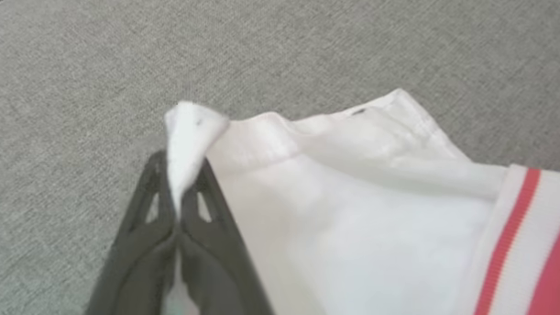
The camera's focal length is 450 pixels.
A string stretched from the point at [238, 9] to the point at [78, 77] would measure 0.067m.
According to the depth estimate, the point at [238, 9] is 0.171m from the camera.
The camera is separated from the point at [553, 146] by 0.172m.
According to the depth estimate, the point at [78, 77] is 0.146m from the camera.
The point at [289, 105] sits 0.156m from the camera.
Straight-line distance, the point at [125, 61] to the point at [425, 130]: 0.106m.
